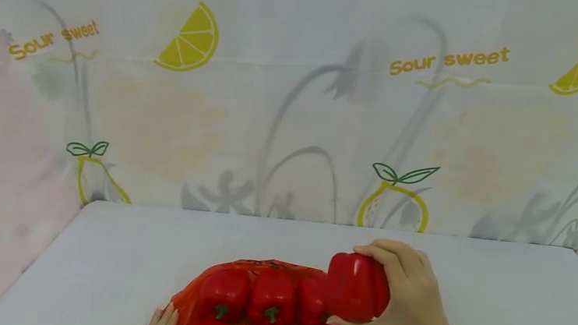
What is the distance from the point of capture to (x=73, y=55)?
1.973 ft

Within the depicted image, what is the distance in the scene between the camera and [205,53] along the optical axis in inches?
21.74

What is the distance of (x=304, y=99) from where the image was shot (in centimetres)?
58.7

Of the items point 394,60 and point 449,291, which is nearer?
point 394,60

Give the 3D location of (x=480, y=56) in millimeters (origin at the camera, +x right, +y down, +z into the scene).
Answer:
(266, -164, 505)

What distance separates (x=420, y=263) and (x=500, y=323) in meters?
0.289

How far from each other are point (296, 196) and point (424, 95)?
300mm

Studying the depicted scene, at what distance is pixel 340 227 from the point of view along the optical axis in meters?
0.721

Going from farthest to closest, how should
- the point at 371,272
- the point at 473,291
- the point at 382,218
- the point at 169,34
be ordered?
the point at 382,218
the point at 473,291
the point at 169,34
the point at 371,272

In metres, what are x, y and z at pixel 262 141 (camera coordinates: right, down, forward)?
(-0.046, -0.041, 0.631)

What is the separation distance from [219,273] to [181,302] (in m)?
0.066

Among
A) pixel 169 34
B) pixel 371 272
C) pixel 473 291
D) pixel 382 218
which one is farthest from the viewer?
pixel 382 218

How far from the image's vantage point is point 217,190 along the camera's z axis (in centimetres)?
70.1

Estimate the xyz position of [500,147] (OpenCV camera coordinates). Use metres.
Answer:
(0.348, -0.027, 0.597)

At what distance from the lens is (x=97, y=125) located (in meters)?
0.669

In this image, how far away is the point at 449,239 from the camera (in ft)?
2.296

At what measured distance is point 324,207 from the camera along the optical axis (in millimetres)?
708

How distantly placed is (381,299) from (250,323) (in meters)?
0.226

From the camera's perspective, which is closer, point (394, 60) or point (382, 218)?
point (394, 60)

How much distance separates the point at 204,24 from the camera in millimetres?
524

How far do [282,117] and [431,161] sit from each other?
0.269 metres

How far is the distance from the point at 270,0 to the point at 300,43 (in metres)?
0.074

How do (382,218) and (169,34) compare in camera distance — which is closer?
(169,34)
